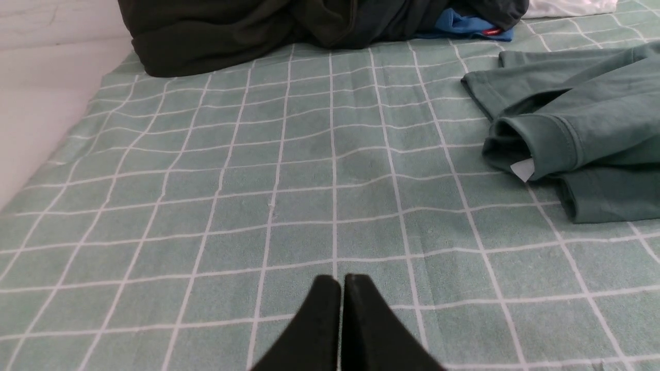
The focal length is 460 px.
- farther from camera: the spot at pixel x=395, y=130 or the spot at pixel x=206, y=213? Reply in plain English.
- Of the spot at pixel x=395, y=130 and the spot at pixel x=206, y=213, the more distant from the viewpoint is the spot at pixel x=395, y=130.
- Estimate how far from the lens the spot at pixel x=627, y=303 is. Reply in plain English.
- Measured from the camera, the spot at pixel x=627, y=303 is 25.2 cm away.
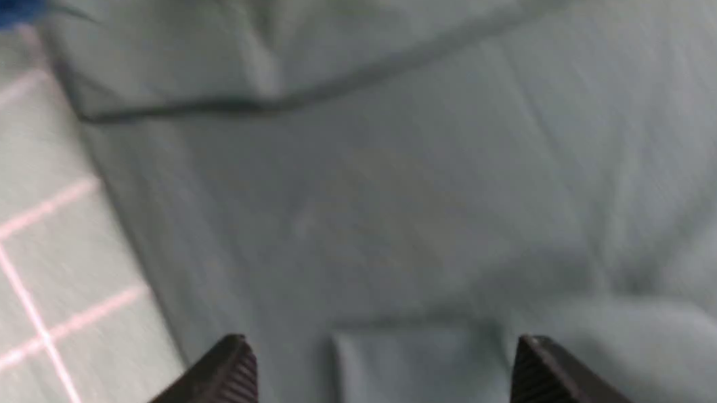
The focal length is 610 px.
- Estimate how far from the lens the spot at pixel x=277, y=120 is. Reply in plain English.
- Measured from the camera, the spot at pixel x=277, y=120 is 19.0 cm away.
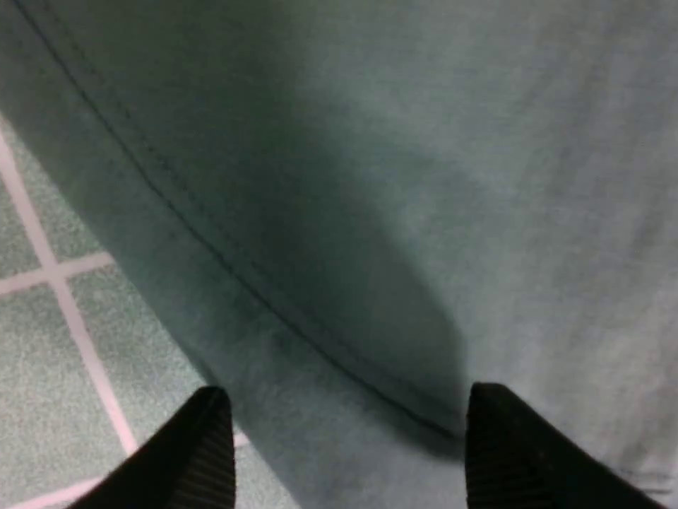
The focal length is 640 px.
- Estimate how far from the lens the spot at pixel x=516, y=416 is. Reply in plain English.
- Measured from the camera, the spot at pixel x=516, y=416 is 9.9 cm away.
